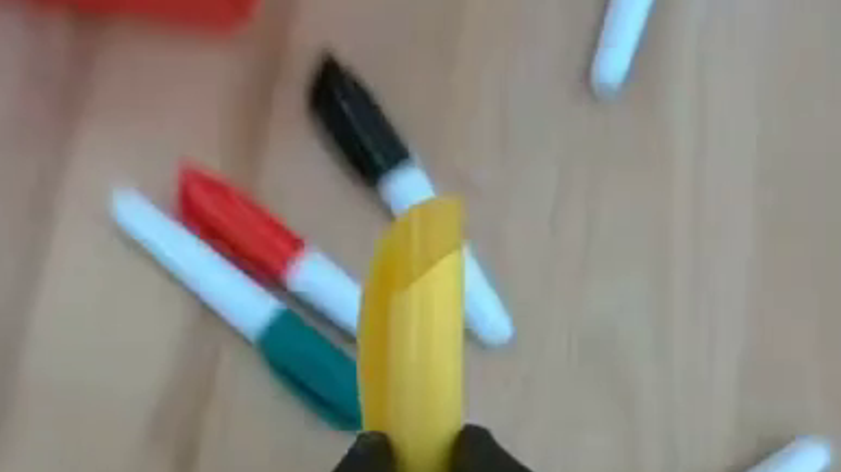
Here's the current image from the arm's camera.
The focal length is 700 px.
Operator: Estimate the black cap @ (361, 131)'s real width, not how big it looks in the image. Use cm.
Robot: 1.4 cm
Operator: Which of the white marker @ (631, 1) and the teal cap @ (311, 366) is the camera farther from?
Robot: The white marker
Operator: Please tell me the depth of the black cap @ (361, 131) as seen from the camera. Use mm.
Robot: 180 mm
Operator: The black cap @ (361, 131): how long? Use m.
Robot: 0.033 m
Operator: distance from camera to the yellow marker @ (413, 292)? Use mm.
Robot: 98 mm
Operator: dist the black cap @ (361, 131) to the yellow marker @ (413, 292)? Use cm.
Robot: 9.4 cm
